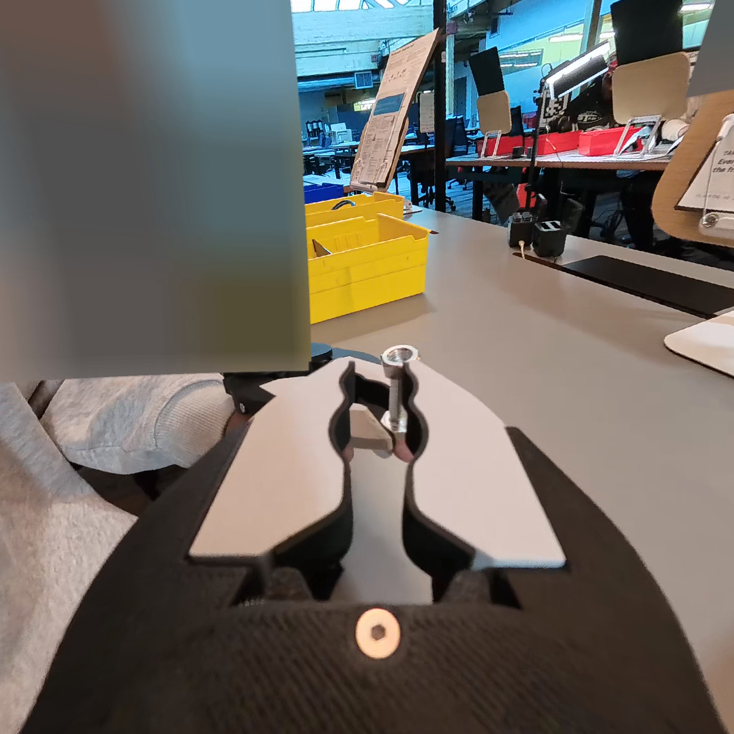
* **the spot at (668, 197) observed depth:** 362 millimetres
* **farther from camera (the spot at (329, 581) vs the spot at (572, 466)):** the spot at (572, 466)
* **camera range to the spot at (181, 523):** 69 millimetres
* **the spot at (416, 154) depth estimate:** 4166 millimetres
* **viewer distance to the spot at (378, 567):** 237 millimetres
* **the spot at (636, 522) ↔ the spot at (329, 581) distance:** 213 millimetres
